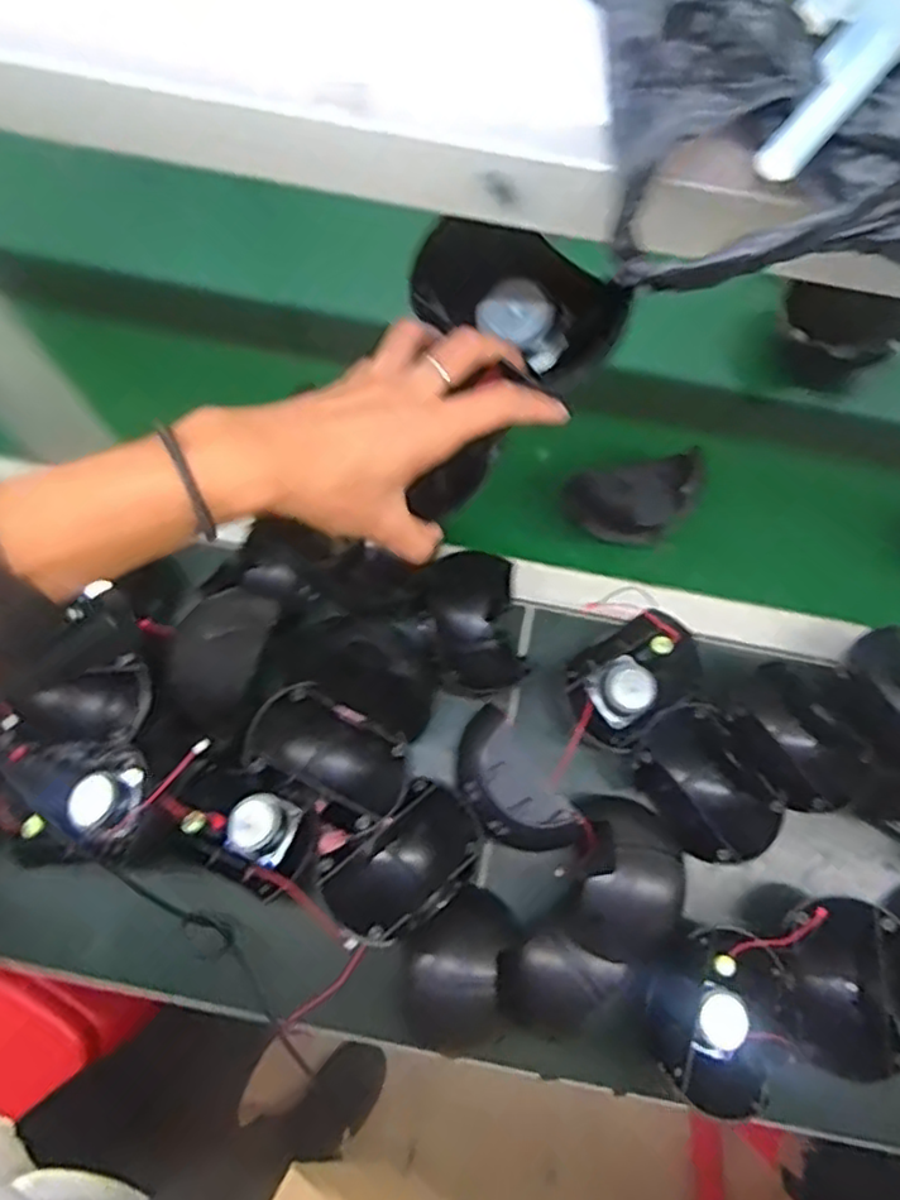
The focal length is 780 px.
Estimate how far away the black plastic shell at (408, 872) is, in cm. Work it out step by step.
Edges: (337, 921), (469, 814)
Real size: about 14.1 cm
Size in the image = sqrt((469 - 337)^2 + (921 - 814)^2) = 170 px
Depth = focal length * real size / size in the image = 780 * 14.1 / 170 = 64.7 cm
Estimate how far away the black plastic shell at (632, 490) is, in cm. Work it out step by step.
Edges: (561, 505), (702, 477)
Real size: about 13.4 cm
Size in the image = sqrt((702 - 561)^2 + (505 - 477)^2) = 144 px
Depth = focal length * real size / size in the image = 780 * 13.4 / 144 = 72.6 cm
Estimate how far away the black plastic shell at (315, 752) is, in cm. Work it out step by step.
Edges: (253, 716), (408, 787)
Real size: about 14.1 cm
Size in the image = sqrt((408 - 253)^2 + (787 - 716)^2) = 170 px
Depth = focal length * real size / size in the image = 780 * 14.1 / 170 = 64.7 cm
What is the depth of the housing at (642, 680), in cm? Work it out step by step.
Edges: (578, 721), (684, 628)
Real size: about 12.7 cm
Size in the image = sqrt((684 - 578)^2 + (721 - 628)^2) = 141 px
Depth = focal length * real size / size in the image = 780 * 12.7 / 141 = 70.3 cm
